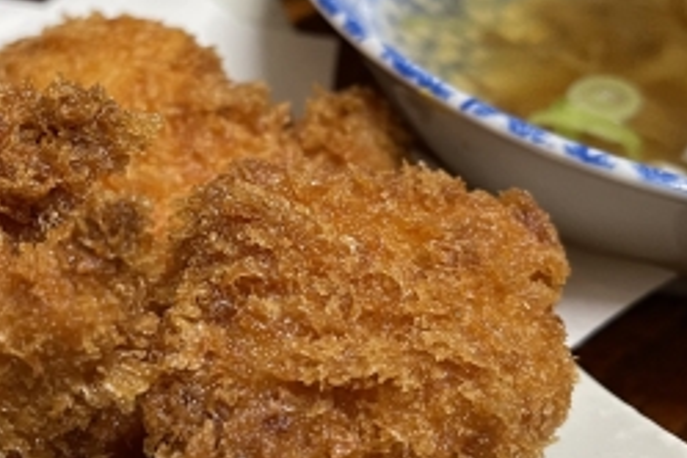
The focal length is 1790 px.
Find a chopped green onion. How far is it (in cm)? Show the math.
Location: (589, 128)
Edges: (539, 111), (641, 144)
Span in the image = √((641 - 539)² + (144 - 111)²) = 107 px
Physical span ≈ 1.9 cm
Depth = focal length · physical span / span in the image = 1790 · 1.9 / 107 = 31.8 cm
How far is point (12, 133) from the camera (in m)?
0.241
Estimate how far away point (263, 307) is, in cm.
23.9
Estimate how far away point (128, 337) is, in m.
0.232
